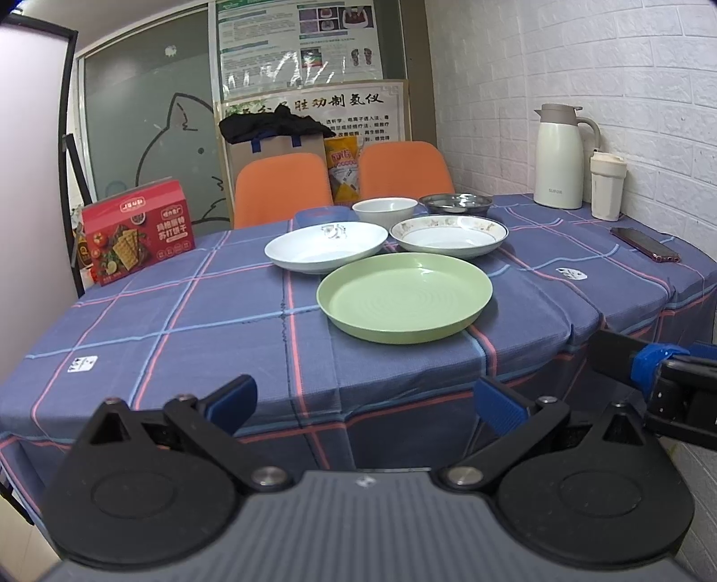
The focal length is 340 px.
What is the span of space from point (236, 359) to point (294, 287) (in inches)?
5.62

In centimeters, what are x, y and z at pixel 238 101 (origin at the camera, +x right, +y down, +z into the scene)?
(-62.9, -93.2, 129.9)

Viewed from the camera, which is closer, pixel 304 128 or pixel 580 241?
pixel 580 241

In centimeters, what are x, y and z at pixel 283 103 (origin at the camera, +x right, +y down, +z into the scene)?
(-41.0, -91.7, 135.2)

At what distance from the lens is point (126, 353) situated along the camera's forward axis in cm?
28.5

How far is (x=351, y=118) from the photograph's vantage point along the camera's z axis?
1.444 m

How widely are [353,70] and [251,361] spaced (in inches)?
61.31

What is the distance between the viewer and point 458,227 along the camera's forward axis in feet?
1.738

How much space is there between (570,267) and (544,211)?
329mm

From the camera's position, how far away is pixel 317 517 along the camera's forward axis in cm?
4.8

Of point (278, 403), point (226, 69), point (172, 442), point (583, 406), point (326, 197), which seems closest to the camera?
point (172, 442)

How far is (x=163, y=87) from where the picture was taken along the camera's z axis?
3.887ft

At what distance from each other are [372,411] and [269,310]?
0.170 metres

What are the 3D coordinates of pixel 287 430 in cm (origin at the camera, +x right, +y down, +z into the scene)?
(-6.4, 10.3, 23.6)

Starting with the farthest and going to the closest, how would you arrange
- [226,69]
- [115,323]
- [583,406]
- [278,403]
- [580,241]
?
[226,69], [580,241], [115,323], [583,406], [278,403]

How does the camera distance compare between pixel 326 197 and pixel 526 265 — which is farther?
pixel 326 197

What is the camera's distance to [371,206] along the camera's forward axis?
60.4cm

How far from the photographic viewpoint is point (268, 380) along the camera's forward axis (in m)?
0.248

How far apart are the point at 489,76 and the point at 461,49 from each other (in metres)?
0.253

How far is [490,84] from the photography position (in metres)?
0.963

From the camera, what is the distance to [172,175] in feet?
4.618

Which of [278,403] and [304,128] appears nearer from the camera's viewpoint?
[278,403]

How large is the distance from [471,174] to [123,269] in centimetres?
127.9
